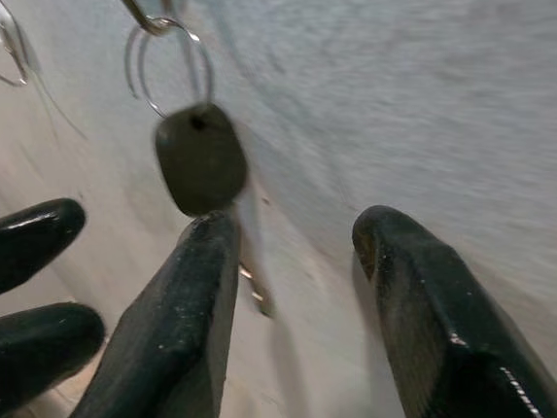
far object the spot at pixel 269,196 vs the spot at pixel 345,80	spot at pixel 269,196
far object the spot at pixel 548,327 vs the spot at pixel 172,142	spot at pixel 172,142
far object the spot at pixel 32,394 vs the spot at pixel 453,191	spot at pixel 32,394
camera-to-spot at pixel 56,354 distance (inches)	4.2
Distance (the spot at pixel 56,354, the spot at pixel 32,394) (inches)	0.5
straight-line distance the spot at pixel 172,142 to the spot at pixel 269,196 (inches)	1.5
